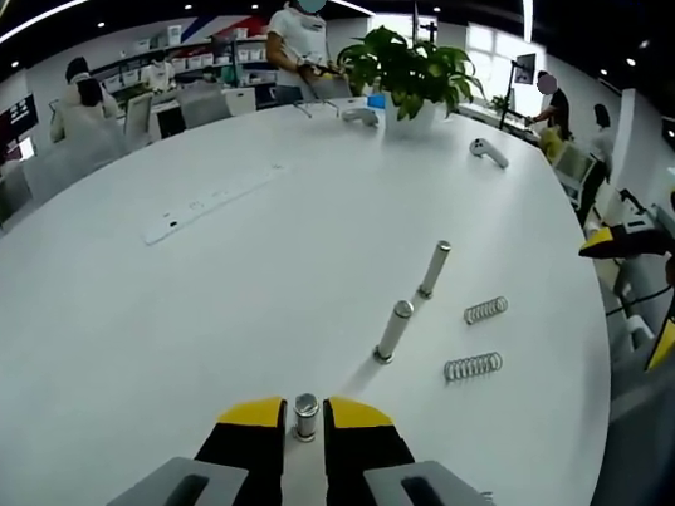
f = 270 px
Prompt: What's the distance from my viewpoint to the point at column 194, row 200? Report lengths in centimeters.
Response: approximately 35.9 cm

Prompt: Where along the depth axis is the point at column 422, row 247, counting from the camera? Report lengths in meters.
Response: approximately 0.297 m

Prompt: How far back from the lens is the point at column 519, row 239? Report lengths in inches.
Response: approximately 13.4 in

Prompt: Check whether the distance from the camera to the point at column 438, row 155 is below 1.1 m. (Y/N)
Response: Y

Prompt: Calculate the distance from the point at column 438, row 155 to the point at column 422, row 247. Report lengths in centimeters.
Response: approximately 42.1 cm

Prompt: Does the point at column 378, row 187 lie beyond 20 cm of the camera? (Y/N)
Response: Y

